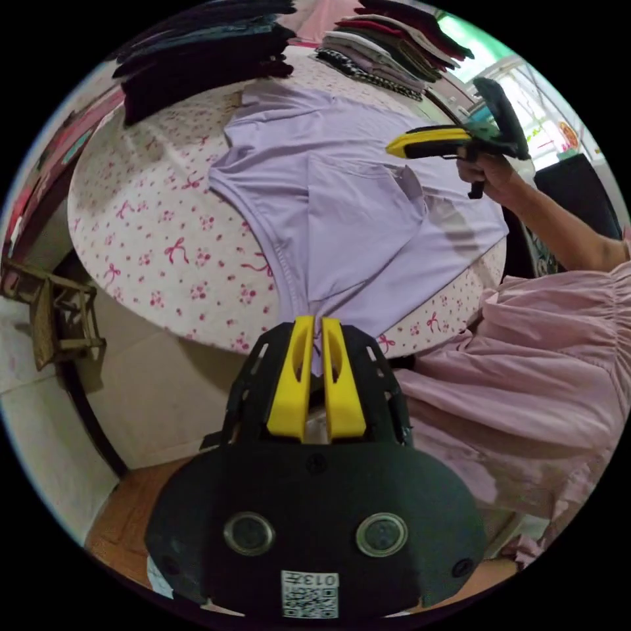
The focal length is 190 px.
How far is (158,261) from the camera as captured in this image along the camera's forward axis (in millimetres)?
152

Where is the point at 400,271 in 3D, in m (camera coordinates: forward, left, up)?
(0.231, -0.112, 0.067)

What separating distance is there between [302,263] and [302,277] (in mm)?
15

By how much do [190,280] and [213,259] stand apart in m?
0.033

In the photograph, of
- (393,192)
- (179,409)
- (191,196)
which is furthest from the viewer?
(179,409)

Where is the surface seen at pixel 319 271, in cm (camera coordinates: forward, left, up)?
(19.9, -0.1, 5.4)

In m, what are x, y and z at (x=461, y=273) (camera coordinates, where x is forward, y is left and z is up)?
(0.283, -0.271, 0.089)

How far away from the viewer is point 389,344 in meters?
0.228

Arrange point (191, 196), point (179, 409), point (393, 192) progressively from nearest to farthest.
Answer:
point (191, 196) → point (393, 192) → point (179, 409)

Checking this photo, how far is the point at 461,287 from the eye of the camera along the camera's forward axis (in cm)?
28.1

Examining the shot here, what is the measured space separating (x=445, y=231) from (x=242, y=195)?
333 mm

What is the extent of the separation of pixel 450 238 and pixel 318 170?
261 mm

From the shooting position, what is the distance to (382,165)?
229 millimetres

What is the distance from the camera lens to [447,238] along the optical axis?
0.269m

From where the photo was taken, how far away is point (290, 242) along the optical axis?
0.192 meters

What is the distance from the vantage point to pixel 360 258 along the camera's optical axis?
21.2 centimetres

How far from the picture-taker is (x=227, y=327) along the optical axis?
0.175 meters

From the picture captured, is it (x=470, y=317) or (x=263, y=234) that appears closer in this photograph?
(x=263, y=234)

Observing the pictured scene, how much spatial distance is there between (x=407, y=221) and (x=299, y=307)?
20.9cm

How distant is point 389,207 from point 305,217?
0.423 ft

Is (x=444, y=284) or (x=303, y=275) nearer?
(x=303, y=275)

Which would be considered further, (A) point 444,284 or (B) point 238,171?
(A) point 444,284

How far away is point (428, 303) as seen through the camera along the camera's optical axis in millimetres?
251
